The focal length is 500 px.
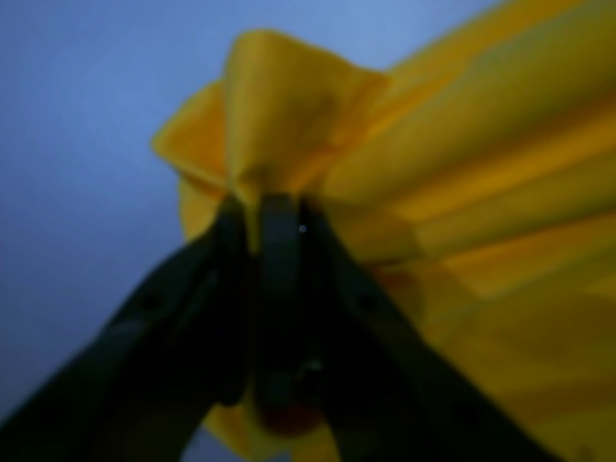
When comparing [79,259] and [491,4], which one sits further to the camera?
[79,259]

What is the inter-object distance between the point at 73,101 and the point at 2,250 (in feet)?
0.378

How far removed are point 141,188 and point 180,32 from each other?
70mm

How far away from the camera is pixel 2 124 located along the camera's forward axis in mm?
262

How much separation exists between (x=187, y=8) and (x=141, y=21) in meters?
0.025

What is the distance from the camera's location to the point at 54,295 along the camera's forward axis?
27.3 centimetres

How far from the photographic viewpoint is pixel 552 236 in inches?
5.70

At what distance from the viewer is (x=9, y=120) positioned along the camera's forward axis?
0.851ft

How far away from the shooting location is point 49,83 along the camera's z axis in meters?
0.240

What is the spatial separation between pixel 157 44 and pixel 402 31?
0.103m

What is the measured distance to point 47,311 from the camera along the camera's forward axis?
0.919 ft

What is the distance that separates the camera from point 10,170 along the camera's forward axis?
0.267 metres

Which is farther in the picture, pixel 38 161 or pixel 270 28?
pixel 38 161

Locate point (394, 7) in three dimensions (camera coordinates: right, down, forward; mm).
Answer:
(27, -70, 162)

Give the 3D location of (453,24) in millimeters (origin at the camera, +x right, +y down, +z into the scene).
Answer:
(43, -62, 156)

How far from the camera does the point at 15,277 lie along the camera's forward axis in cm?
28.6
